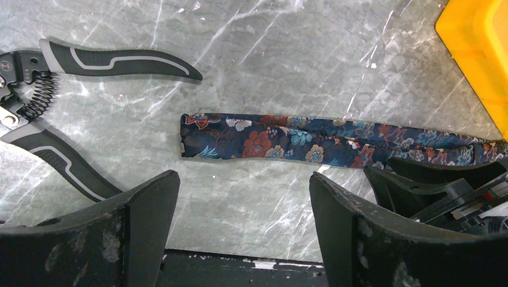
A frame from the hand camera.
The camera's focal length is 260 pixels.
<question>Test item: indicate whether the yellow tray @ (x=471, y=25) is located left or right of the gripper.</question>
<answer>I'd say right.</answer>
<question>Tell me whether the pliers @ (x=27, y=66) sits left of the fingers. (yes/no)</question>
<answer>Yes</answer>
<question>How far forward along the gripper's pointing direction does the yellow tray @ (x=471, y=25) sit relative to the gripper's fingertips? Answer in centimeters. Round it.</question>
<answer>About 19 cm.</answer>
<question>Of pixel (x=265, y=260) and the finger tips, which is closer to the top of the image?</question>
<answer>The finger tips are nearer the top of the image than pixel (x=265, y=260).</answer>
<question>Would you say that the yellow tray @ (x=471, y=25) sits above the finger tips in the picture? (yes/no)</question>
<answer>Yes.</answer>
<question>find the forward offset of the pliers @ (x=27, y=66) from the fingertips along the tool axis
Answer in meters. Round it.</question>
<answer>Close to 0.06 m.</answer>
